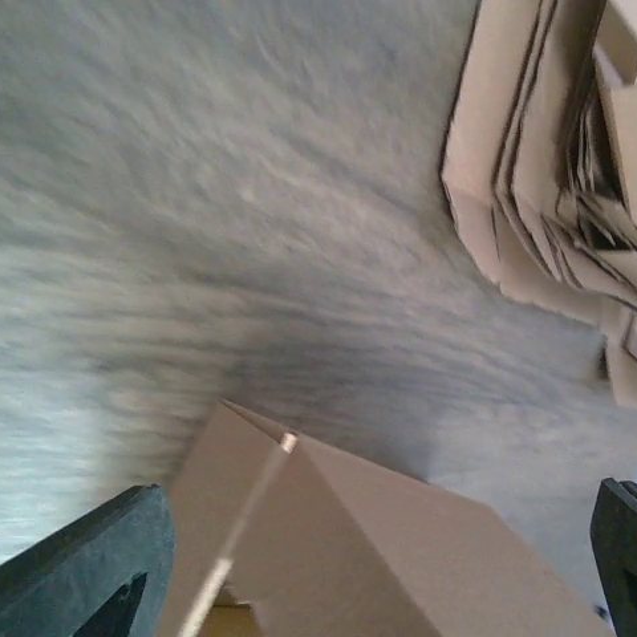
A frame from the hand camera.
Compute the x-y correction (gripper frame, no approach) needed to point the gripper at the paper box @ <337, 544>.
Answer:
You'd move 1.3 centimetres to the left and 5.7 centimetres down.
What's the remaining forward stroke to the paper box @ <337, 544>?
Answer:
Roughly 4.4 centimetres ahead of the tips.
